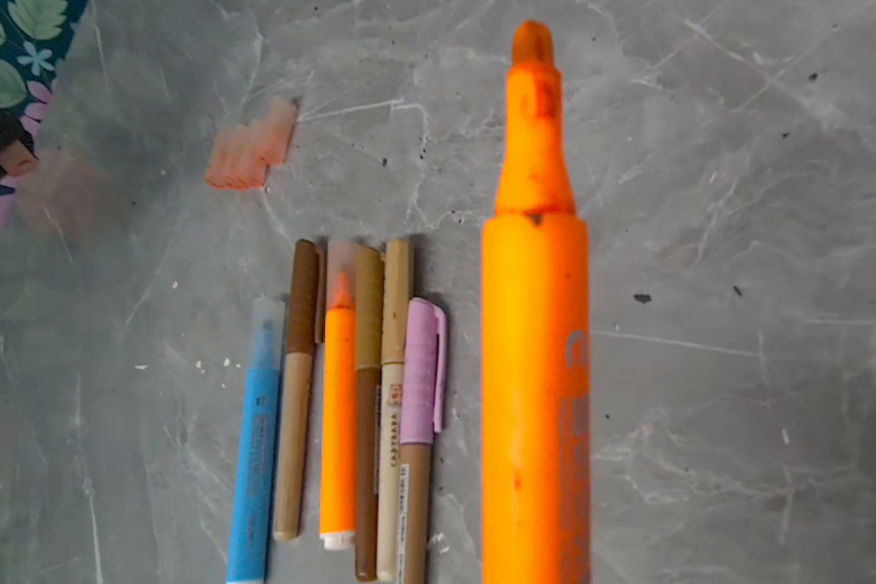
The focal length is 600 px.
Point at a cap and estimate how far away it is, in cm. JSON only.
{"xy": [424, 336], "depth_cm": 24.9}
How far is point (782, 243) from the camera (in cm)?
19.3
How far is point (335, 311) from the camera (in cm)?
27.8
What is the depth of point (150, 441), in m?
0.350
